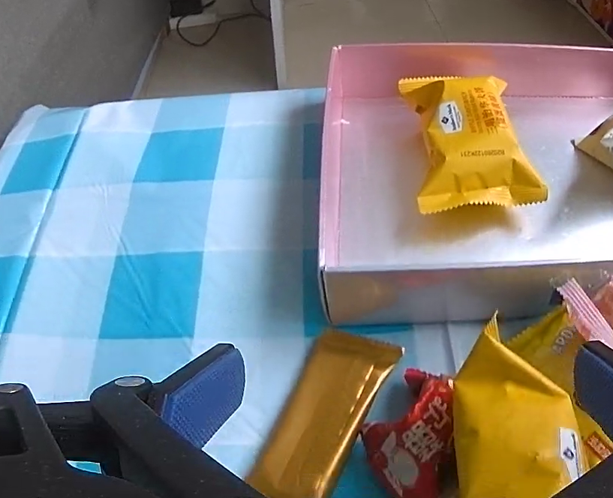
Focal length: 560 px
the point at (190, 119) distance from lens - 399 millimeters
the point at (565, 49) to the point at (315, 109) straight line - 187 millimeters
nearer item, the point at (259, 113) vs the point at (97, 445) - the point at (97, 445)
measured depth of the point at (315, 109) - 397 millimeters
viewer distance to the point at (372, 214) - 325 millimeters
